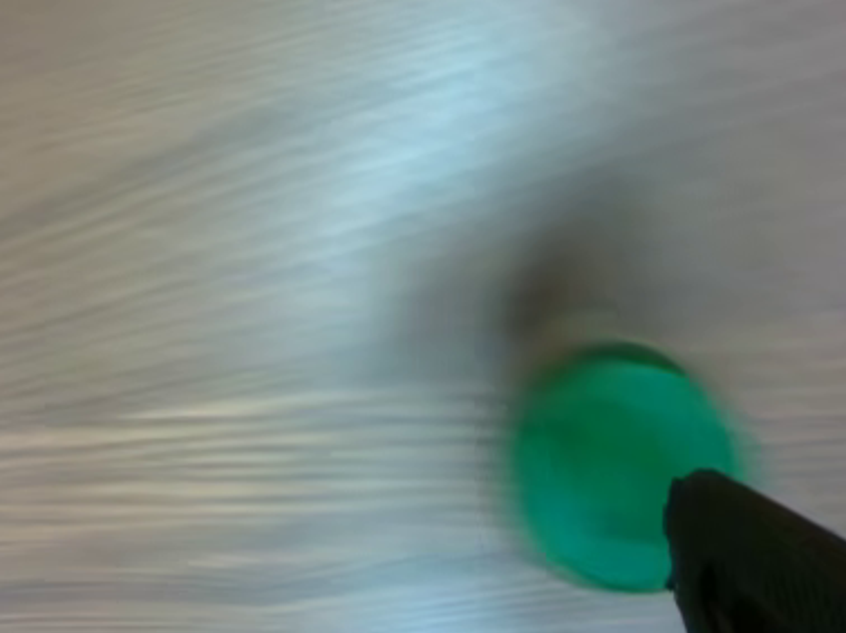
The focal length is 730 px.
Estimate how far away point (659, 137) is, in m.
0.265
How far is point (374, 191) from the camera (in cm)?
29.0
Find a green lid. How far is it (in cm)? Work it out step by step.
Position in the image: (623, 428)
Edge pixels: (550, 559), (680, 369)
Span in the image = sqrt((680 - 550)^2 + (559 - 369)^2) = 230 px
Real span: about 6.4 cm
Distance from the camera = focal length * real span / span in the image = 730 * 6.4 / 230 = 20.3 cm
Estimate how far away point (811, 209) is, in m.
0.256
